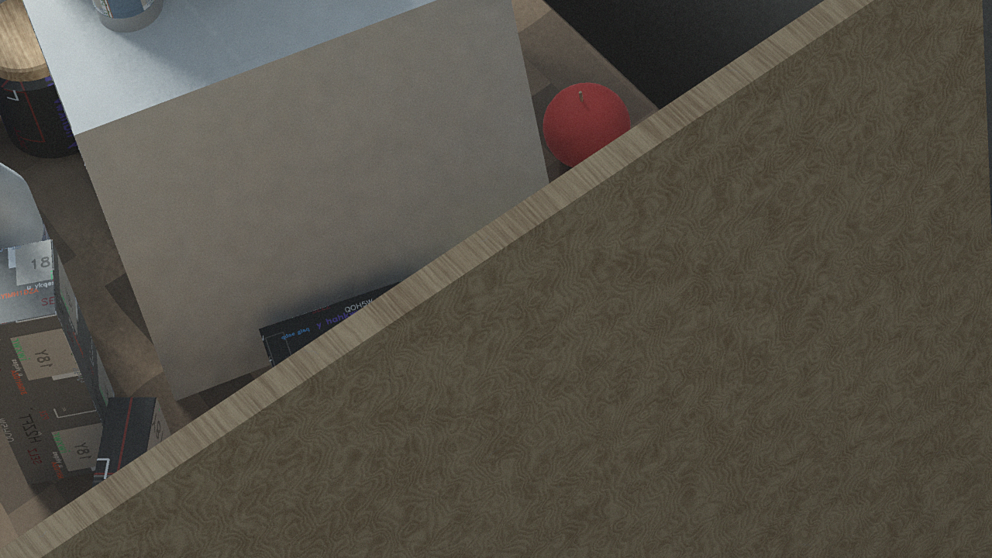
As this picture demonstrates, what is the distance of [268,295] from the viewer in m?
2.520

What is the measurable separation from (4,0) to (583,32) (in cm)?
99.3

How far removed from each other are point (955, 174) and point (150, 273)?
597 millimetres

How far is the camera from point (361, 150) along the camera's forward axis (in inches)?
95.90

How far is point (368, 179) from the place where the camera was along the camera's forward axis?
8.077 feet

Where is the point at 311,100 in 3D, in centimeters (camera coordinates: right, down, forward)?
(-12.8, -12.4, 237.8)

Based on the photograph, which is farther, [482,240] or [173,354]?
[173,354]

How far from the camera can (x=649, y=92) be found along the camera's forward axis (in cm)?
359.0

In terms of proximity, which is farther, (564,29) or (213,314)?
(564,29)

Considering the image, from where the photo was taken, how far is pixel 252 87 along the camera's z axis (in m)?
2.347

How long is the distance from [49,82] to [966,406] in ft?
2.483

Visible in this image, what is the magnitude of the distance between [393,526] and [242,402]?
190mm

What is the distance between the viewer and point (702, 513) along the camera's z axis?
2.297m

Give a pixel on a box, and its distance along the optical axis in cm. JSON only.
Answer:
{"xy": [47, 368], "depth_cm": 243.7}

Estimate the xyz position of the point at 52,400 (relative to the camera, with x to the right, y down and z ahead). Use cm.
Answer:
(-32.0, 8.7, 246.8)

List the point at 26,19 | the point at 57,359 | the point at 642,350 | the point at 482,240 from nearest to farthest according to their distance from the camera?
the point at 482,240 → the point at 642,350 → the point at 57,359 → the point at 26,19

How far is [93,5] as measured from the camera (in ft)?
7.840

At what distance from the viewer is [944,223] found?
2.251 meters
